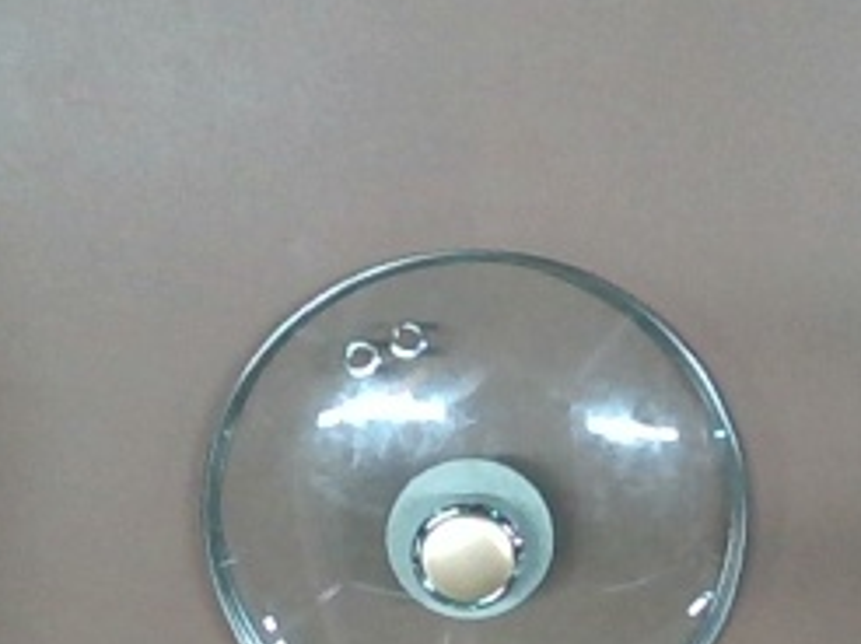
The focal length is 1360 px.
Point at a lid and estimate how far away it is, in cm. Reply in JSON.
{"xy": [474, 474], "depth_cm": 57.1}
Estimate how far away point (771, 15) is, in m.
0.55
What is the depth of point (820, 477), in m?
0.60
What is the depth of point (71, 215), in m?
0.58
